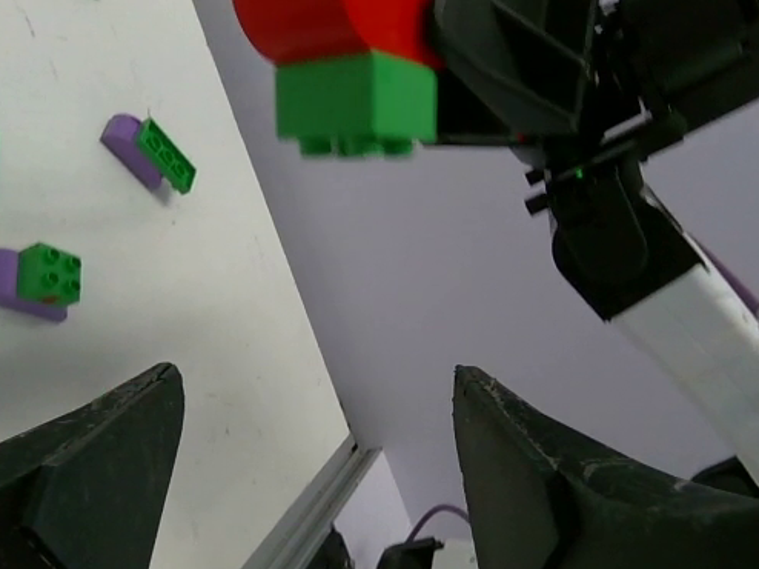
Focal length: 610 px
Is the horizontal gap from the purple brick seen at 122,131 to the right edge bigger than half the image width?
Yes
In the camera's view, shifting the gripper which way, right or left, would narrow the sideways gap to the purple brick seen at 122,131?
Left
